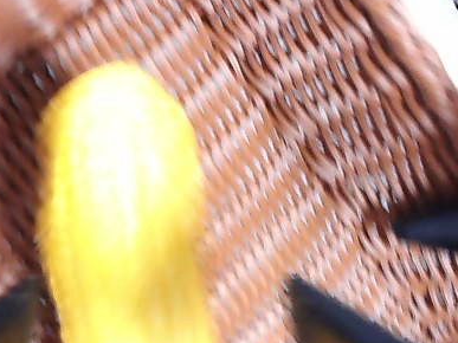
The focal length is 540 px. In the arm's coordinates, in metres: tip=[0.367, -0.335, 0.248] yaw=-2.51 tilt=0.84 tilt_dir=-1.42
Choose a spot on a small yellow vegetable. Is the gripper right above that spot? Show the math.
Small yellow vegetable: pixel (126, 257)
Spot straight below the gripper: (88, 318)
Gap right in the image ≈ 0.008 m
Gap up in the image ≈ 0.020 m
Image right, in the arm's axes = (cos(yaw), sin(yaw)) = (cos(-2.51), sin(-2.51)) = (-0.807, -0.590)
Image up, in the arm's axes = (-sin(yaw), cos(yaw)) = (0.590, -0.807)
Move = gap right × image right + gap up × image up = 0.008 × (-0.807, -0.590) + 0.020 × (0.590, -0.807) = (0.005, -0.021) m
New position = tip + move = (0.367, -0.335) + (0.005, -0.021) = (0.372, -0.356) m
Distance to move = √(0.005² + (-0.021)²) = 0.022 m
Lined up (within 0.02 m)? 0.022 ≥ 0.02, so no
